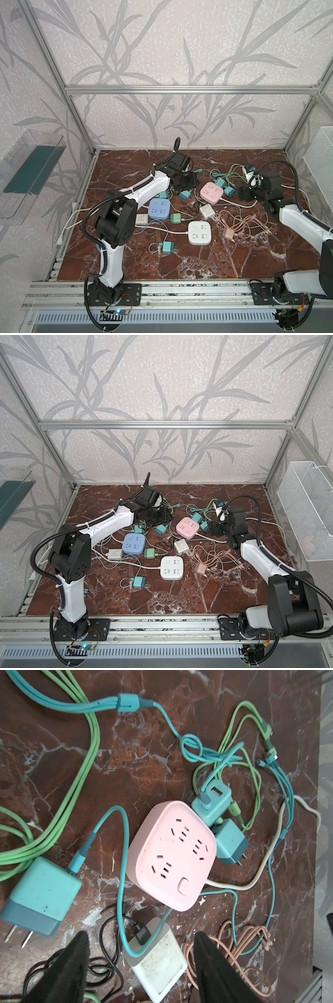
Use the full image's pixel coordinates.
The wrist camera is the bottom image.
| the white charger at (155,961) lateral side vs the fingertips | right |
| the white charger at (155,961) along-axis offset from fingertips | 6 centimeters |
